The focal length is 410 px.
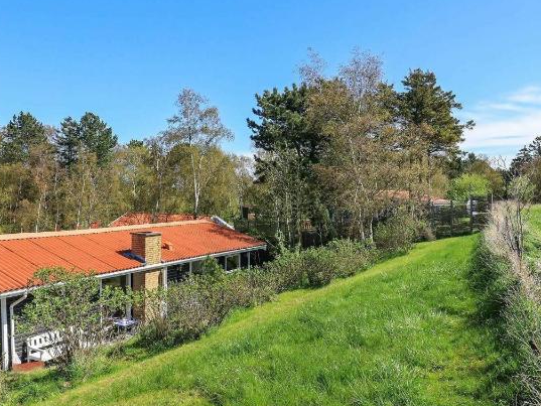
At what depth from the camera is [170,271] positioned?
18.3 metres

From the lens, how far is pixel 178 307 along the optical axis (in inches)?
402

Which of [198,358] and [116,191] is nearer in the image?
[198,358]

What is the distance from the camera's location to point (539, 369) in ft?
12.0

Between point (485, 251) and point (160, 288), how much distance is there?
903cm

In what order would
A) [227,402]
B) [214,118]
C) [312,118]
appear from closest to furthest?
[227,402] < [312,118] < [214,118]

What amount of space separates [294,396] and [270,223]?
22451 mm

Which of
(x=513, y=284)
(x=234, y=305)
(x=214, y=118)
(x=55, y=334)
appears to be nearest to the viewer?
(x=513, y=284)

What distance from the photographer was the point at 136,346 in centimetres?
1085

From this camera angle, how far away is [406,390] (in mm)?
4595

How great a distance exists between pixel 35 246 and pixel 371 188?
1754 cm

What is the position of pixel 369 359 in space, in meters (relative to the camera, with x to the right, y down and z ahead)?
(1.35, 2.13, 5.51)

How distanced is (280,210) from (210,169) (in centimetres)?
1163

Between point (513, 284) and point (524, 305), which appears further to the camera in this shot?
point (513, 284)

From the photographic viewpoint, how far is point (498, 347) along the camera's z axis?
5301 mm

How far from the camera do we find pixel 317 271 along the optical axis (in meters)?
16.0

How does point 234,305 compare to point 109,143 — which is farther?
point 109,143

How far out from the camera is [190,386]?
573cm

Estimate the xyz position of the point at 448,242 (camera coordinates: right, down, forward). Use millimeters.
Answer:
(9739, 2148, 21986)

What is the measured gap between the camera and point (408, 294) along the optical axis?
28.2 ft

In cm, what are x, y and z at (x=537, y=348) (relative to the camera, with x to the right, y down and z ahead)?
(272, 148, 402)

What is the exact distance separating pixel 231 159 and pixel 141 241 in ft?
97.2

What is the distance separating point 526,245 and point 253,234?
62.6 feet
